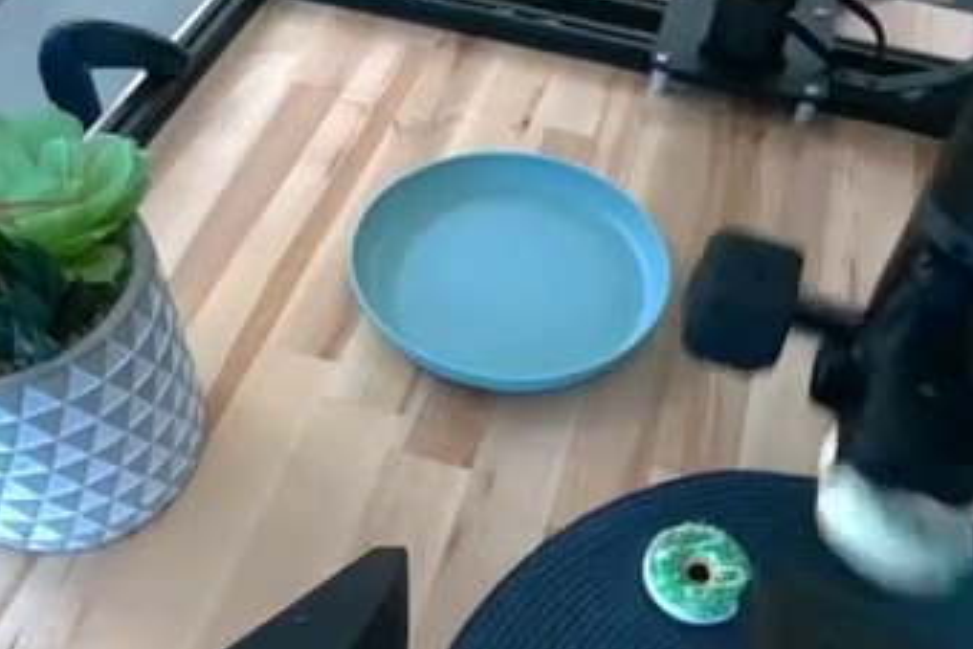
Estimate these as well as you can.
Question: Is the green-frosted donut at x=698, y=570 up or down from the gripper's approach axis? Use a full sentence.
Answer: In gripper coordinates, pointing straight at the green-frosted donut at x=698, y=570 requires the gripper to move down.

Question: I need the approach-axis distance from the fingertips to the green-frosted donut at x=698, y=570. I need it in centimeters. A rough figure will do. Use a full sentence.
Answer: The gripper's remaining advance to be level with the green-frosted donut at x=698, y=570 is 30 centimeters.

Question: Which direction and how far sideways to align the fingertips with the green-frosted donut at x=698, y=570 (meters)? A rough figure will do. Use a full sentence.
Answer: For the fingers to line up with the green-frosted donut at x=698, y=570, the hand should shift 0.08 meters to the right.

